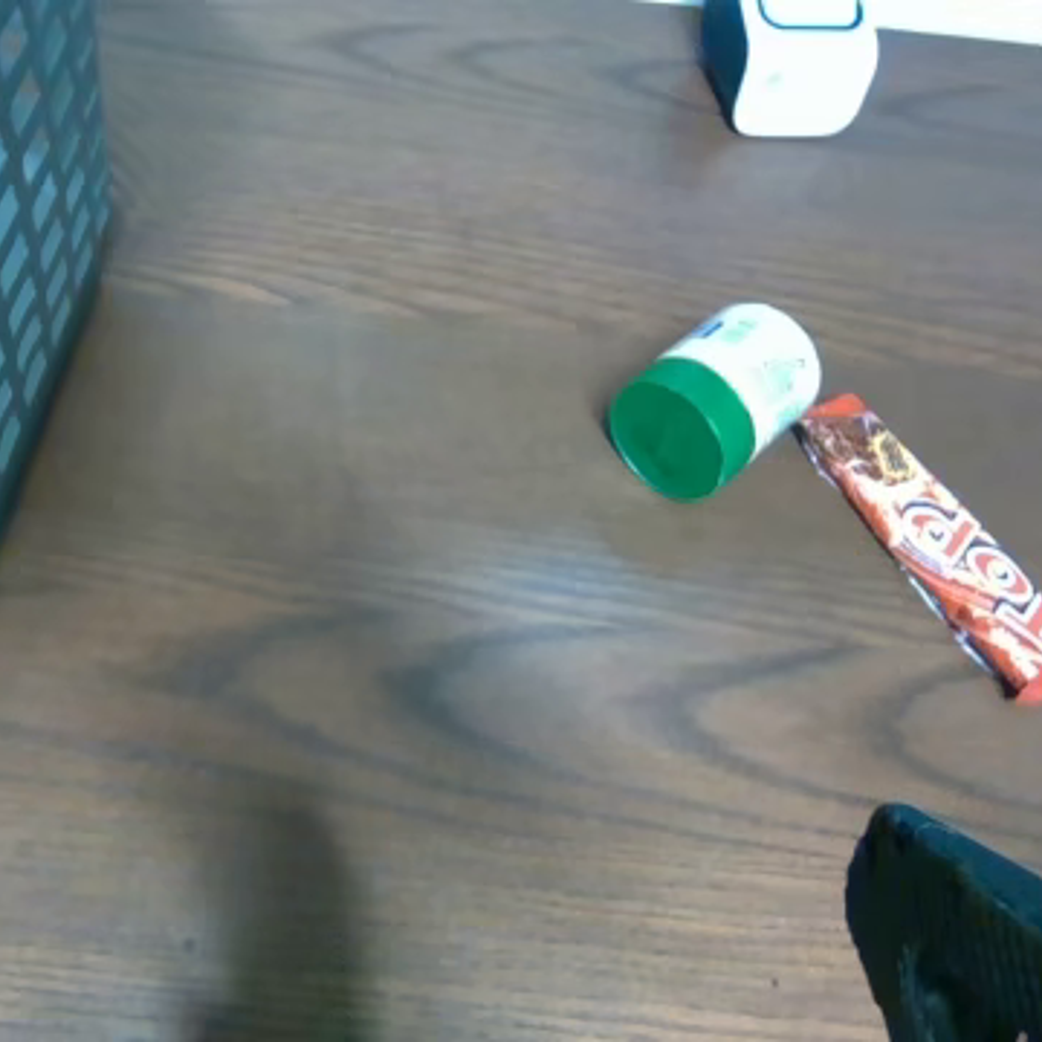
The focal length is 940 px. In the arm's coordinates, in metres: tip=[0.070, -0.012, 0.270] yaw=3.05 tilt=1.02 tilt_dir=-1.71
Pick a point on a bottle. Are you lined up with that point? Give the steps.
Bottle: pixel (727, 389)
Going straight down, the gripper lands: below the picture
Gap right in the picture ~ 0.165 m
Gap up in the picture ~ 0.255 m
Picture right, in the arm's axes = (cos(yaw), sin(yaw)) = (cos(3.05), sin(3.05)) = (-0.996, 0.091)
Picture up, in the arm's axes = (-sin(yaw), cos(yaw)) = (-0.091, -0.996)
Move = gap right * picture right + gap up * picture up = 0.165 * (-0.996, 0.091) + 0.255 * (-0.091, -0.996) = (-0.188, -0.239) m
New position = tip + move = (0.070, -0.012) + (-0.188, -0.239) = (-0.118, -0.251) m
Length of the move = sqrt((-0.188)**2 + (-0.239)**2) = 0.304 m
Lined up (within 0.02 m)? 0.304 >= 0.02, so no
